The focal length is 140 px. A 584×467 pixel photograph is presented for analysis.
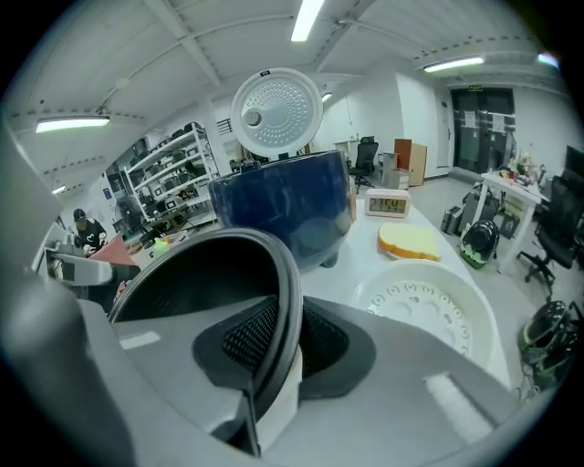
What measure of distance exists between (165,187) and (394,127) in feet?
16.51

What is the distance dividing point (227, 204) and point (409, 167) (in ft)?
10.88

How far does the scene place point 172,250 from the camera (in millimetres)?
163

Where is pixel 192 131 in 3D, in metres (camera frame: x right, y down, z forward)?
(-1.720, -1.733, 1.860)

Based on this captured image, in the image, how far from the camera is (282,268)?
11.2 cm

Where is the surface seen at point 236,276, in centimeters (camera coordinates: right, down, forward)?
(-6.4, 5.8, 15.7)

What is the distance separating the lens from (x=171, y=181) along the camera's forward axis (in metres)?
2.26

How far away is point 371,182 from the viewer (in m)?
2.75

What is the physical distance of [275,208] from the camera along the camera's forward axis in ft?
0.58

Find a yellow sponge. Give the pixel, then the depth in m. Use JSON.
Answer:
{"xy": [411, 242], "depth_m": 0.232}

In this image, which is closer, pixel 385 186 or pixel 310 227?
pixel 310 227

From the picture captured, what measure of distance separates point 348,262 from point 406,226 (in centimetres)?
17.6

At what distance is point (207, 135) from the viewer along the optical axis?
2.34m

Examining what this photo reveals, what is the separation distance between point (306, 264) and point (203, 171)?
2909mm

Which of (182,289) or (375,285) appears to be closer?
(182,289)

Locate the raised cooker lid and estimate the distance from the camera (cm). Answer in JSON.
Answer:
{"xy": [276, 114], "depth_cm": 33.0}

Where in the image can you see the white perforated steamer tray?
[429, 311]

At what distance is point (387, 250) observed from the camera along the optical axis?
253mm

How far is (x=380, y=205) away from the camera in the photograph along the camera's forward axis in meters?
0.37

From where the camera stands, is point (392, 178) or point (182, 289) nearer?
point (182, 289)
